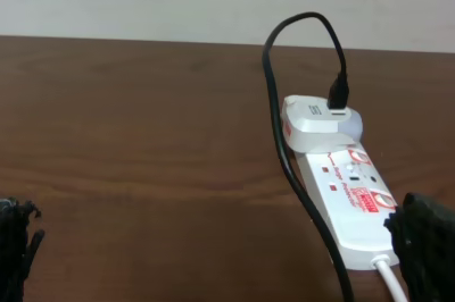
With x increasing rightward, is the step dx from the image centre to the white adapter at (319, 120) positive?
yes
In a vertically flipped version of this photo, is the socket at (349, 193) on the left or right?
right
